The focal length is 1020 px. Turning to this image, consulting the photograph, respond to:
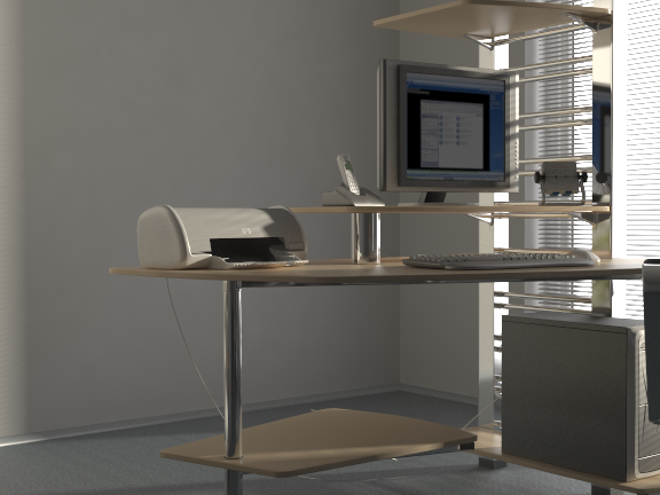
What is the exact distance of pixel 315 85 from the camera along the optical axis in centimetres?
474

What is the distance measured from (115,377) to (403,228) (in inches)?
66.1

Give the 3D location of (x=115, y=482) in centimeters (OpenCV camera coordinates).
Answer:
(-70, 77, 328)

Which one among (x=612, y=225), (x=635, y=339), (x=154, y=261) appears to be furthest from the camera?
(x=612, y=225)

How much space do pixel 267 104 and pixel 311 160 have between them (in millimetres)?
347

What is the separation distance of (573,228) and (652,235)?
0.39 m

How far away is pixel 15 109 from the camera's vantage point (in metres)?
3.84

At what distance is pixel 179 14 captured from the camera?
4.28 meters

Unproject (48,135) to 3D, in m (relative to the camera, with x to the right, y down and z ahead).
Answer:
(-1.10, -0.44, 3.92)

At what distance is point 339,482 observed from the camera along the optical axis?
10.8ft

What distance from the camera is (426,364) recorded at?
4953mm

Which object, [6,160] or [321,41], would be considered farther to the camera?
[321,41]

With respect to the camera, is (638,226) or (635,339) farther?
(638,226)

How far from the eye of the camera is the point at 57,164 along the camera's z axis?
3.95m

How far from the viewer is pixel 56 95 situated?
3.94 meters

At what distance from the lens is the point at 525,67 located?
3364mm

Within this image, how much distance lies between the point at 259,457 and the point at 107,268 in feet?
6.07

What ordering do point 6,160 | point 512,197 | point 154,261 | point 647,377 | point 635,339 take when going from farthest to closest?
point 512,197 → point 6,160 → point 635,339 → point 154,261 → point 647,377

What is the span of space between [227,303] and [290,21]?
251 cm

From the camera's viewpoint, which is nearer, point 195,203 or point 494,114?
point 494,114

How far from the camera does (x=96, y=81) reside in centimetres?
405

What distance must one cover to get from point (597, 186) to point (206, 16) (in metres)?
2.00

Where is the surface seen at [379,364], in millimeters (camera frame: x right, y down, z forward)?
(244, 579, 5020)
